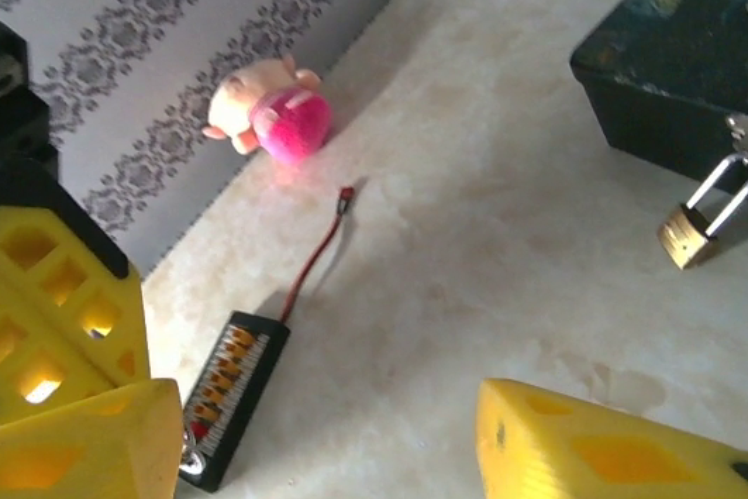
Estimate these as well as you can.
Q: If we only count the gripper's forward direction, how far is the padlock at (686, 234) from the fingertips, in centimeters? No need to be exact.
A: Approx. 21 cm.
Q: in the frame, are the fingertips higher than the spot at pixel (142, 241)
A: No.
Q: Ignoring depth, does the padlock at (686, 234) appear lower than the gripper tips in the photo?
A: No.
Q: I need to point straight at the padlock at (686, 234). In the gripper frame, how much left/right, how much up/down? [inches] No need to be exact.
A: To center the padlock at (686, 234) on the tool axis, the gripper moves 8 in to the right and 3 in down.
